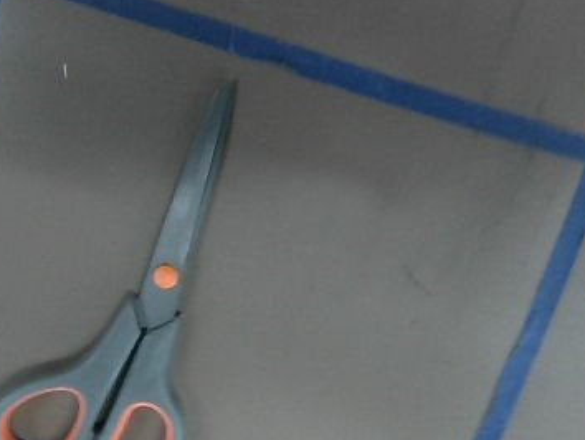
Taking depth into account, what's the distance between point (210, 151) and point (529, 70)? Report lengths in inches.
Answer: 4.9 in
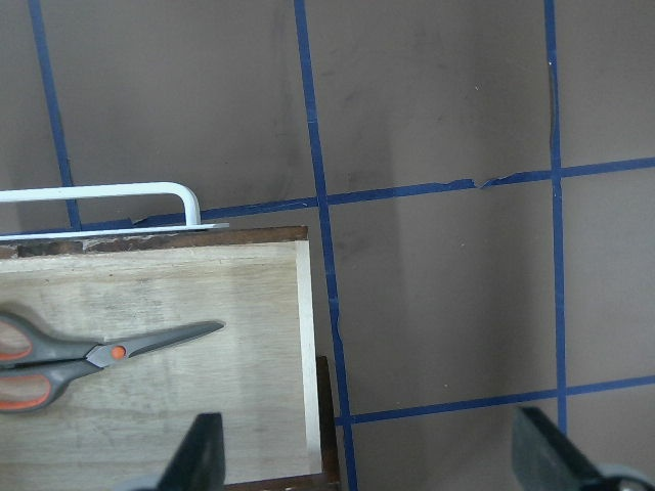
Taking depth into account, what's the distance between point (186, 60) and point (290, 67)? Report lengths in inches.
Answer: 3.8 in
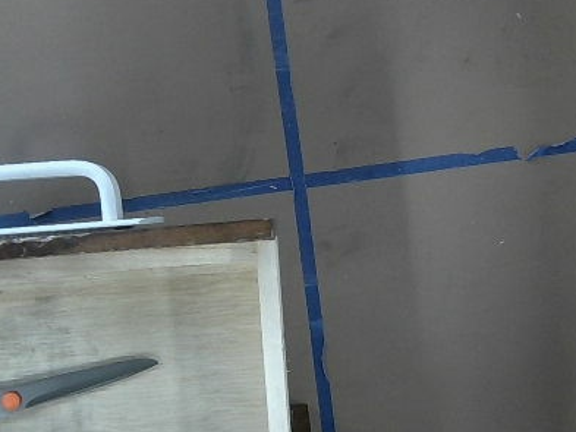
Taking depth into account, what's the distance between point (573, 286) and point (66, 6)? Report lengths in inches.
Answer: 15.8 in
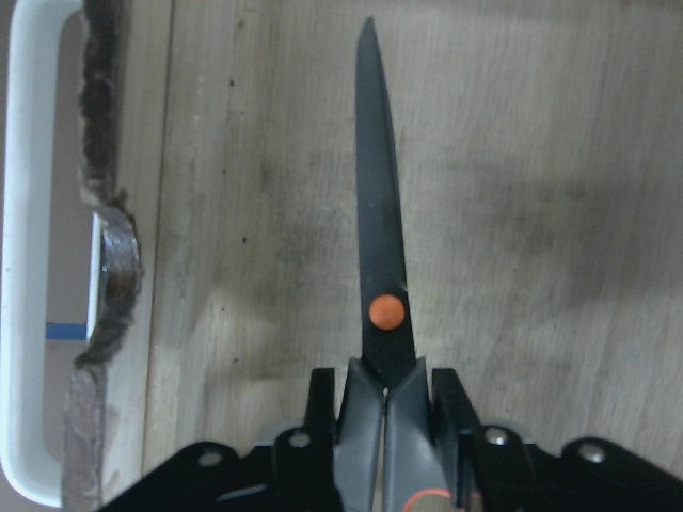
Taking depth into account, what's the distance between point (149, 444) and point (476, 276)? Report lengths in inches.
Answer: 4.9 in
